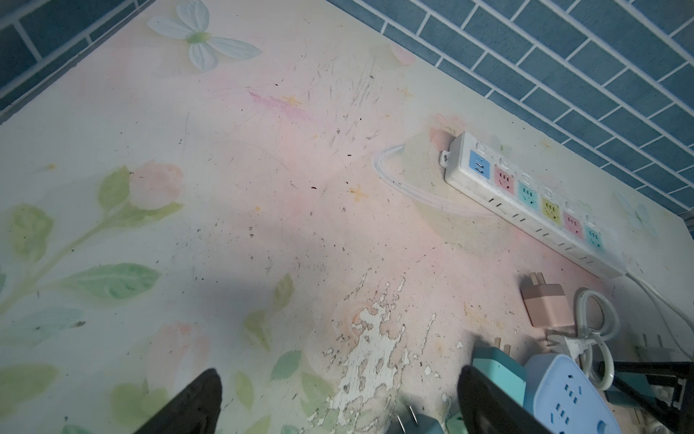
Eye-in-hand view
Relative to my fingertips, how far to the side is the square power strip at (x=488, y=178)? Report lengths in centimetres.

To line the gripper up with the square power strip at (x=488, y=178), it needs to move 19.6 cm right.

How far in front of the end effector tip, along its axis, is the square power strip at (x=488, y=178)? Report lengths in centimetres.

The approach-axis offset between the TCP and the square power strip at (x=488, y=178) is 25.2 cm.

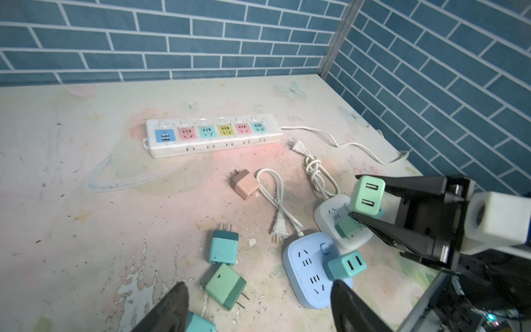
Relative to my fingertips, how far to the side is the blue cube socket at (x=224, y=247)? Report lengths in centimetres.

To line the gripper up with the blue cube socket at (x=224, y=247), it needs to move 5.3 cm left.

How far in front of the end effector tip, along its axis, is the teal plug at (x=349, y=264)? Report lengths in centimetres.

The approach-axis offset between the TCP and the teal plug at (x=349, y=264) is 12.5 cm.

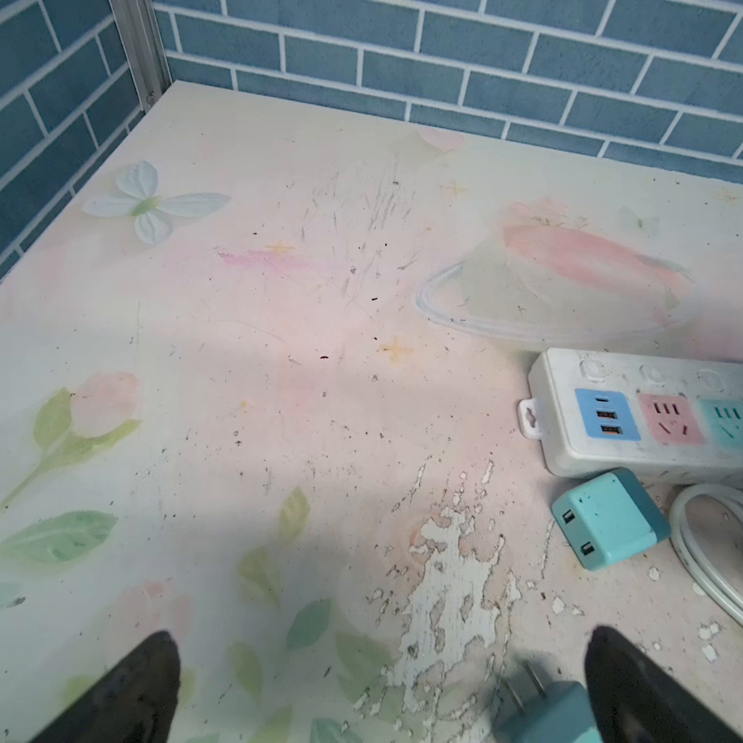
Relative to my fingertips, how far to the side is the white power strip at (x=685, y=421)? Report lengths in centimetres.

To line the gripper up with the white power strip at (x=685, y=421), it needs to move 19.1 cm right.

How far in front of the end effector tip, along its axis, is the white power strip at (x=685, y=421)? Report lengths in centimetres.

The approach-axis offset between the TCP and the white power strip at (x=685, y=421) is 16.3 cm.

